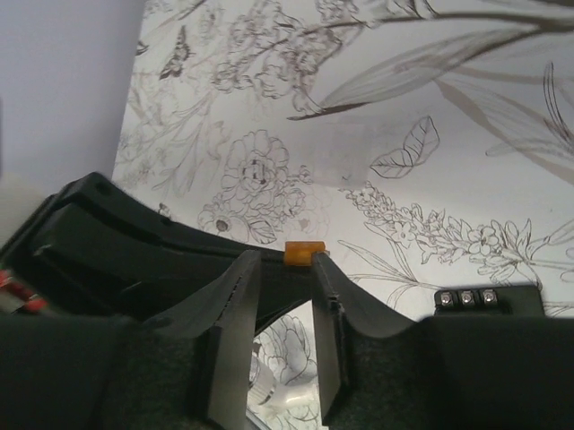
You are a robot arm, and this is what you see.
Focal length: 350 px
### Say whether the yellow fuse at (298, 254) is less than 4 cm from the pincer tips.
yes

